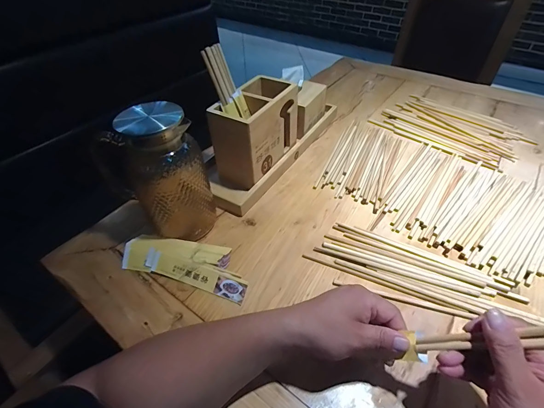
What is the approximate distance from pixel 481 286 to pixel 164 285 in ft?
1.49

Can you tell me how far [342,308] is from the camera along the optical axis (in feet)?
1.01

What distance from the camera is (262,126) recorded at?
50.6cm

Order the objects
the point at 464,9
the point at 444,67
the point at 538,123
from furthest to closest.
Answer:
1. the point at 444,67
2. the point at 464,9
3. the point at 538,123

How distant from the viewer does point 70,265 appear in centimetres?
47.0

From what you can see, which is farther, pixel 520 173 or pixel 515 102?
pixel 515 102

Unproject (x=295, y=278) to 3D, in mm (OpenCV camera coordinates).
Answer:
(35, 112, 447)

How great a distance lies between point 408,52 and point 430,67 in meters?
0.13

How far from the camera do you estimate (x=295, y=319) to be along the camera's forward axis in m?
0.30

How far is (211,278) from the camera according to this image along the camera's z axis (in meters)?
0.43

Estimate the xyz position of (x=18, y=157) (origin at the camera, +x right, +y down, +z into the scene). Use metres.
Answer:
(-0.673, -0.123, 0.791)

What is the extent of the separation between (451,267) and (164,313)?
42.3 cm

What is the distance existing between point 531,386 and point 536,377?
1.0 cm

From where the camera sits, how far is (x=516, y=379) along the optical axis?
0.760 feet

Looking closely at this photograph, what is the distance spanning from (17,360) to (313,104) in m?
0.87

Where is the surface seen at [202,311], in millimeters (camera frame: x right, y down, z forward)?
(-97, 149, 415)

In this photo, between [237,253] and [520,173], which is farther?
[520,173]

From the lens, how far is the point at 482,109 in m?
0.79

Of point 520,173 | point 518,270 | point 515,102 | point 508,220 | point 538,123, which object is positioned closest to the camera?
point 518,270

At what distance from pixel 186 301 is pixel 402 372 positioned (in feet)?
0.96

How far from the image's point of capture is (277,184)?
23.36 inches

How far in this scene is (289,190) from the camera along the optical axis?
1.921 ft

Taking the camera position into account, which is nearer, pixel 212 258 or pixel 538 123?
pixel 212 258
